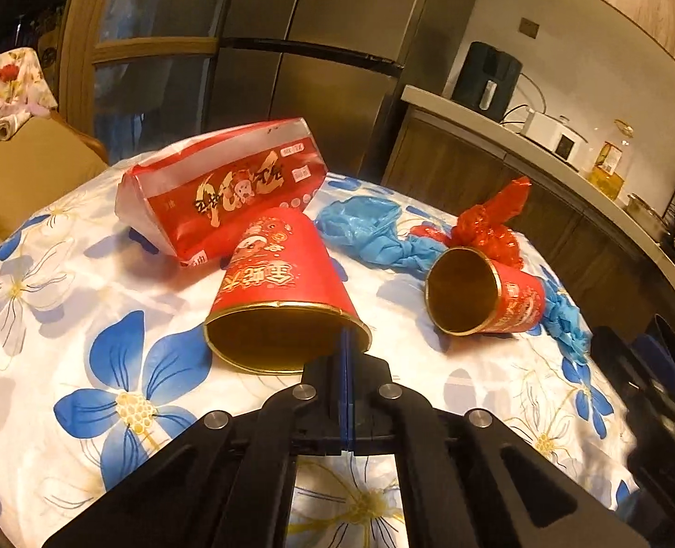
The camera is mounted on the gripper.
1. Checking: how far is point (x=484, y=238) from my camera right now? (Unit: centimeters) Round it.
About 24 centimetres
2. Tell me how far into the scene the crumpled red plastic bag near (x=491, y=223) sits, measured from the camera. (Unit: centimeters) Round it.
About 24 centimetres
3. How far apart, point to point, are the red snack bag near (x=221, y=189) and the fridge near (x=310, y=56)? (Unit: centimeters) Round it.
About 72 centimetres
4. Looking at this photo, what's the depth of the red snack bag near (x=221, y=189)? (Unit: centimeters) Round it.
About 18 centimetres
